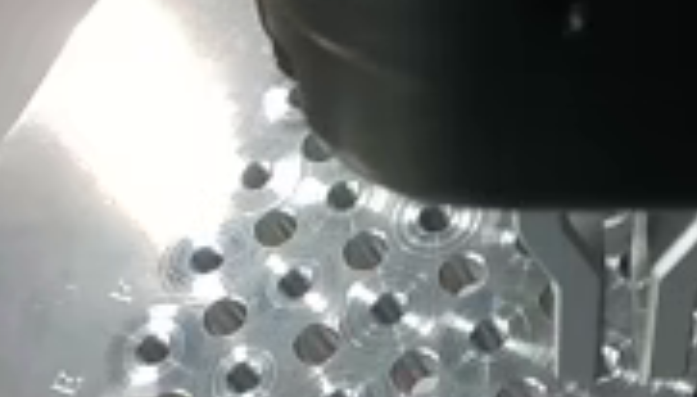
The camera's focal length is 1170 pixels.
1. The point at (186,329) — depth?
222 millimetres
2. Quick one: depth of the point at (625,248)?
199 millimetres
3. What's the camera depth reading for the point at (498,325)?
200 millimetres
